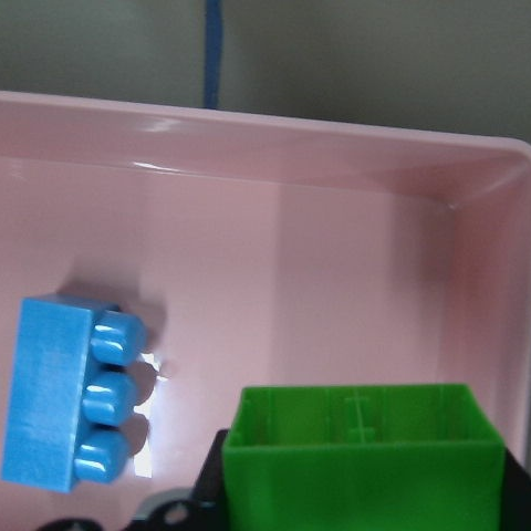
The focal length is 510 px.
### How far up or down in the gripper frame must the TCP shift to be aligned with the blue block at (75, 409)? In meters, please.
down 0.026 m

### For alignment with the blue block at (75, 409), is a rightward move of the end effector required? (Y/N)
N

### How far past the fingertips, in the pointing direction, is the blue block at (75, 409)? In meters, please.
~0.105 m

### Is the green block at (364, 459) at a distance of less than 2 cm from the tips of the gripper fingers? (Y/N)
N

